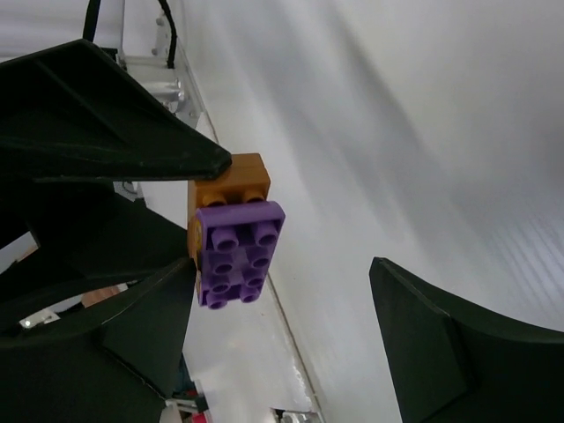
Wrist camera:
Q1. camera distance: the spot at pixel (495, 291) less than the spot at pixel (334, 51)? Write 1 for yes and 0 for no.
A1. 1

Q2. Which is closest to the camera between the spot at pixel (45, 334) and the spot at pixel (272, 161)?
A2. Of the spot at pixel (272, 161) and the spot at pixel (45, 334), the one nearer the lens is the spot at pixel (45, 334).

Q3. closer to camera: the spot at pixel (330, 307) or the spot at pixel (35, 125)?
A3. Of the spot at pixel (330, 307) and the spot at pixel (35, 125), the lower depth value goes to the spot at pixel (35, 125).

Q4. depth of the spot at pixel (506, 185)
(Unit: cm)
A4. The spot at pixel (506, 185) is at a depth of 17.7 cm.

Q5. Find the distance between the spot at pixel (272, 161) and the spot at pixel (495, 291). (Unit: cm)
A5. The segment joining the spot at pixel (272, 161) and the spot at pixel (495, 291) has a length of 23.9 cm.

